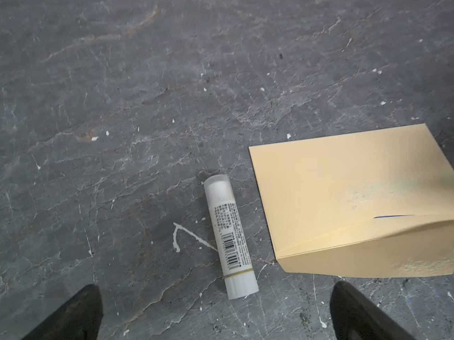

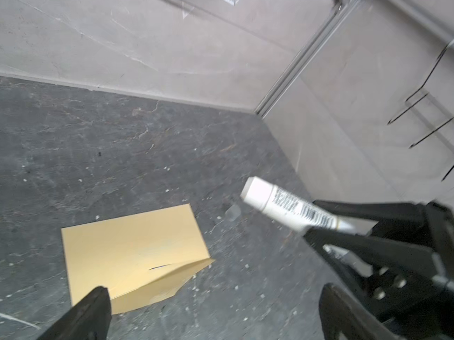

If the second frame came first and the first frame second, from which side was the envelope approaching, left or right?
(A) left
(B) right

A

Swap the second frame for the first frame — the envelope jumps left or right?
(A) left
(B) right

B

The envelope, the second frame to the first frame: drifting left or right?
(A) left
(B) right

B

